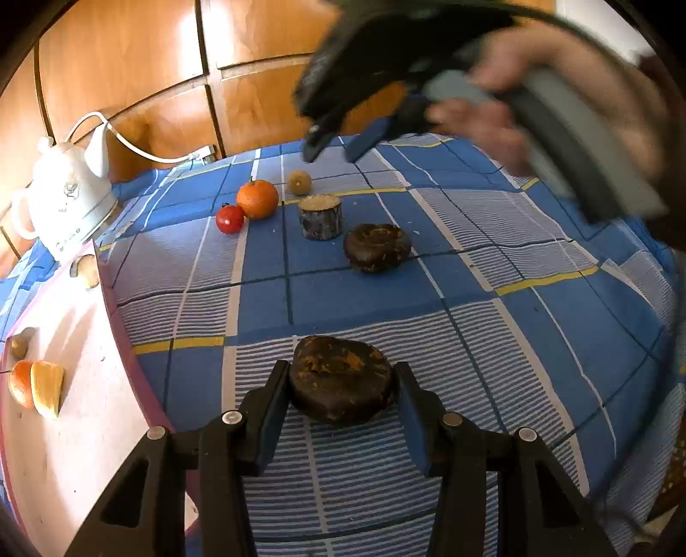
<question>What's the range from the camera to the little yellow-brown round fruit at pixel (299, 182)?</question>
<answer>24.6 cm</answer>
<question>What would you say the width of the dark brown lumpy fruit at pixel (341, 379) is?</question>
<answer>4.4 cm</answer>
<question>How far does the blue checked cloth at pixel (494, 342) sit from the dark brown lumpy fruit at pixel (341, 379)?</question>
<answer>9.7 cm</answer>
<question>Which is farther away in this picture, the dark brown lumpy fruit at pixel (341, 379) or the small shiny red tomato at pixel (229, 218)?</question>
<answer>The small shiny red tomato</answer>
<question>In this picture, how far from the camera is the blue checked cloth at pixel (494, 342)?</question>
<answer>13.6 cm</answer>
